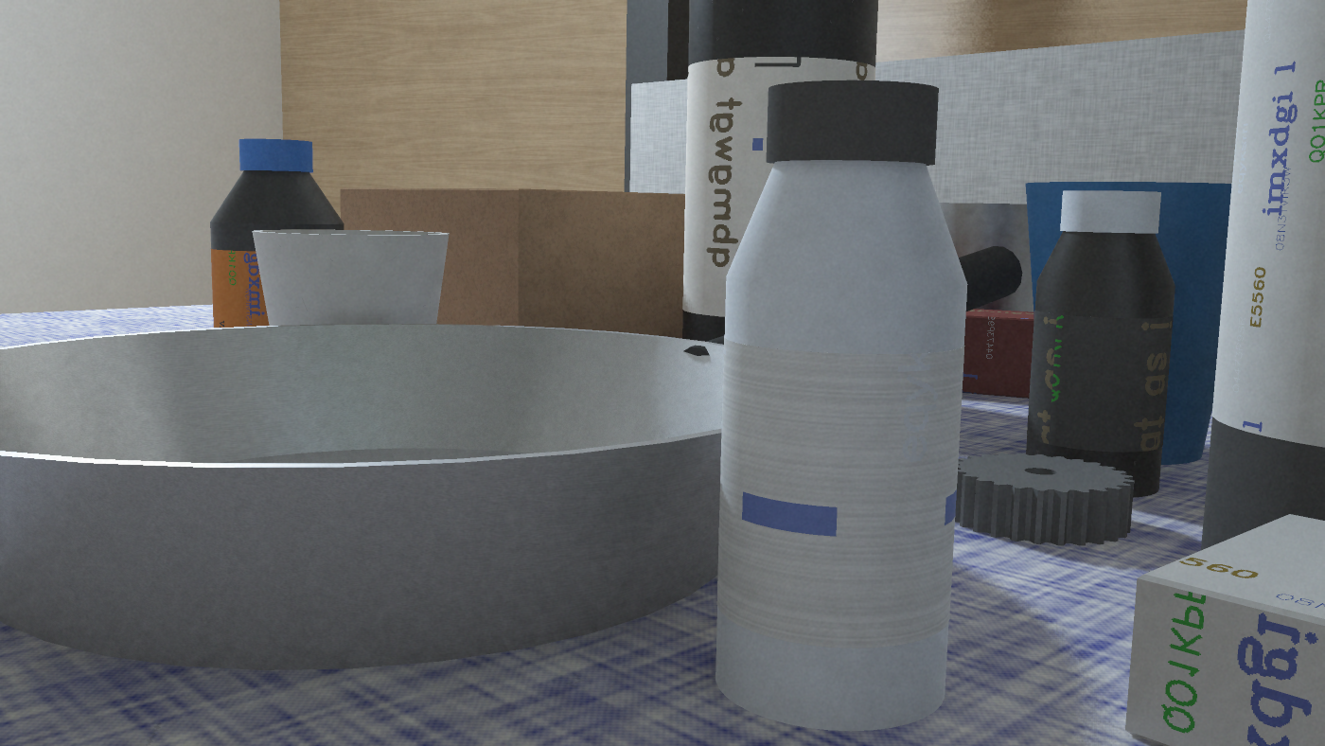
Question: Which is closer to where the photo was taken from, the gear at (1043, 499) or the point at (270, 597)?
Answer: The point at (270, 597) is nearer the lens.

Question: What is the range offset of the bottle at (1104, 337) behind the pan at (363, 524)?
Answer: My estimate is 0.163 m.

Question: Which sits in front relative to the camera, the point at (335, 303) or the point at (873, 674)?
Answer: That's the point at (873, 674).

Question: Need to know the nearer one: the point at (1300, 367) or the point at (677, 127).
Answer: The point at (1300, 367) is nearer the lens.

